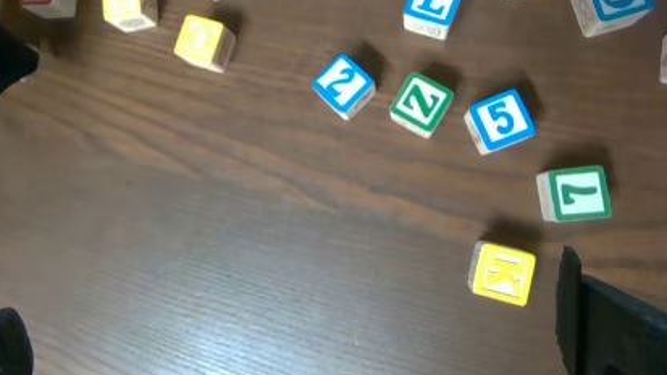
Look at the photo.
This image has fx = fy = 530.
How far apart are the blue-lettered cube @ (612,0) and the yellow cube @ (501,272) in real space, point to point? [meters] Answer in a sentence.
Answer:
The 3D distance between the blue-lettered cube @ (612,0) and the yellow cube @ (501,272) comes to 0.172 meters.
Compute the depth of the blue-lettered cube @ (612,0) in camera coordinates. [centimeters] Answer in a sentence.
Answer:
The estimated depth of the blue-lettered cube @ (612,0) from the camera is 30.6 centimeters.
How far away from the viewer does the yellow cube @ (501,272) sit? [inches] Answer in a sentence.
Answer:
Along the camera's viewing axis, the yellow cube @ (501,272) is 11.9 inches out.
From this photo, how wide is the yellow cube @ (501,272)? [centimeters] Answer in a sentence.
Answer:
The yellow cube @ (501,272) is roughly 3.3 centimeters across.
